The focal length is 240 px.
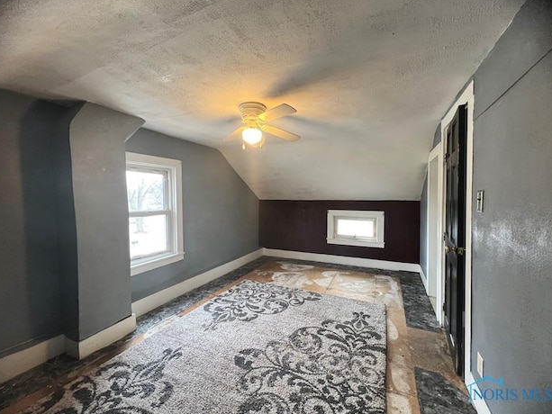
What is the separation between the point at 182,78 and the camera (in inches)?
63.5

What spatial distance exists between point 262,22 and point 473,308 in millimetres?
2070

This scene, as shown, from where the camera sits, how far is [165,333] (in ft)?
7.84

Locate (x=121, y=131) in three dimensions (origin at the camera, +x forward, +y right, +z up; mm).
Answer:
(2335, -1518, 741)

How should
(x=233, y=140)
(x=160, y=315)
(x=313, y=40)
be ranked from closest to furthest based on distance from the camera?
(x=313, y=40) → (x=160, y=315) → (x=233, y=140)

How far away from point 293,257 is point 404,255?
7.12 feet

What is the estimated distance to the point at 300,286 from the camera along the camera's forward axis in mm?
3637

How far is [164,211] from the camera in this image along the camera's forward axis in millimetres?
3179

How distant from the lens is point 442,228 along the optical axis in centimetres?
239

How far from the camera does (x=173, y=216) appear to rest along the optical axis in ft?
10.8

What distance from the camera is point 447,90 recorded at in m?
1.75

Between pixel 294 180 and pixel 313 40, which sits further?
pixel 294 180

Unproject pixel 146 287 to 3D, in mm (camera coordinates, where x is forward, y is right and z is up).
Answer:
(2907, -1565, -969)

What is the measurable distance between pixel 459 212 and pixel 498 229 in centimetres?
54

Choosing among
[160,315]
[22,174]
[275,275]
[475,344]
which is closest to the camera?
[475,344]

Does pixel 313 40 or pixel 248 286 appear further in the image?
pixel 248 286

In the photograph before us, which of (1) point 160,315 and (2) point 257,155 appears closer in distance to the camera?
(1) point 160,315

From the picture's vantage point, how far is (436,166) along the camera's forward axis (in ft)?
9.89

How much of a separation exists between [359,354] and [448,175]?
1733 mm

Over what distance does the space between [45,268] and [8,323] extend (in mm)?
433

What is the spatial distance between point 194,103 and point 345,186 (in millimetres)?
3011

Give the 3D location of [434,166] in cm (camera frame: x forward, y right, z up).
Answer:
(302, 201, 52)

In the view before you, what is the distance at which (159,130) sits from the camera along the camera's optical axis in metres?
2.91
